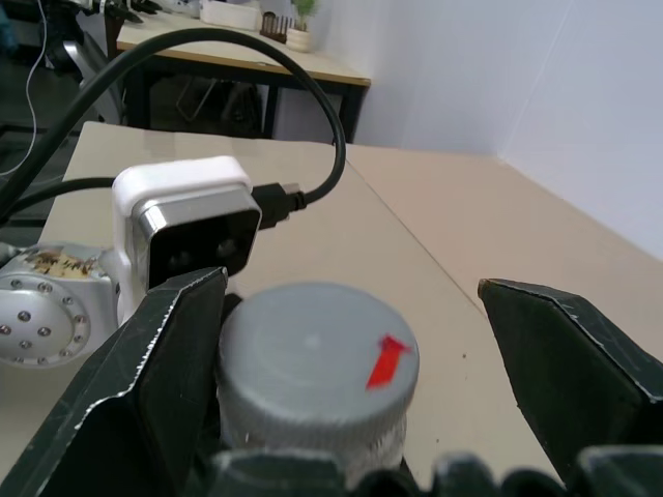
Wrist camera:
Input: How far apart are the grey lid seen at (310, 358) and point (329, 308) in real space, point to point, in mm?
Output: 14 millimetres
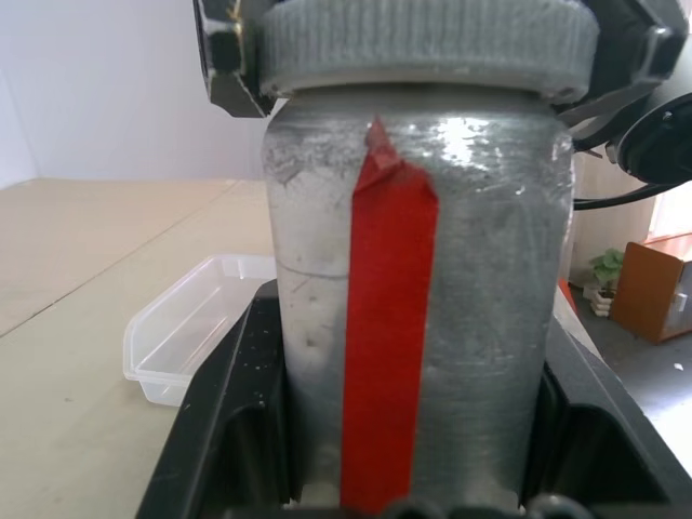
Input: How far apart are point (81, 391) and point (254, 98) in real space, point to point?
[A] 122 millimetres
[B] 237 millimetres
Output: [B]
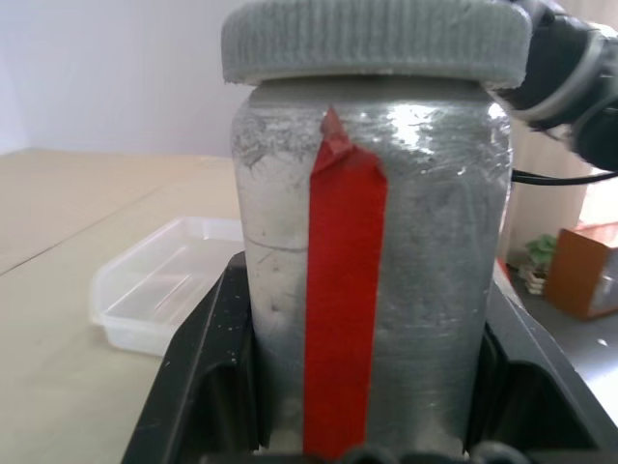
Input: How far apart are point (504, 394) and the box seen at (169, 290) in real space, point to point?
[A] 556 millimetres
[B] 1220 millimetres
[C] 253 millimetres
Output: [C]
